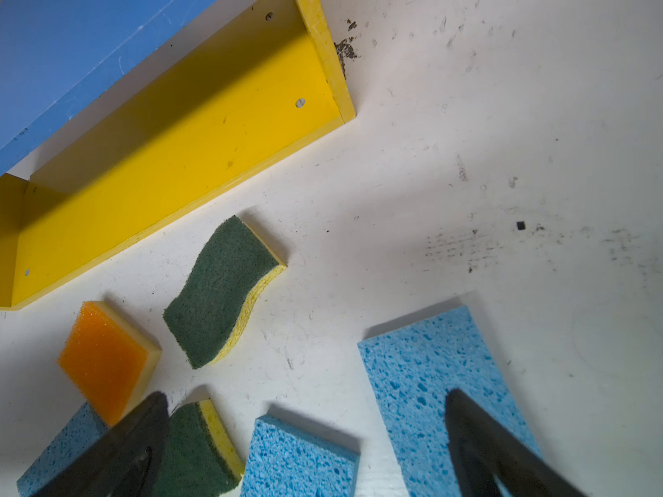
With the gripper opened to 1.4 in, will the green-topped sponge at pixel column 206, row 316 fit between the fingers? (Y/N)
N

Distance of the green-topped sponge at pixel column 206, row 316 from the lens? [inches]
approx. 9.4 in

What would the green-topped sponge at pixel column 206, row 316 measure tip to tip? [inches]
approx. 4.4 in

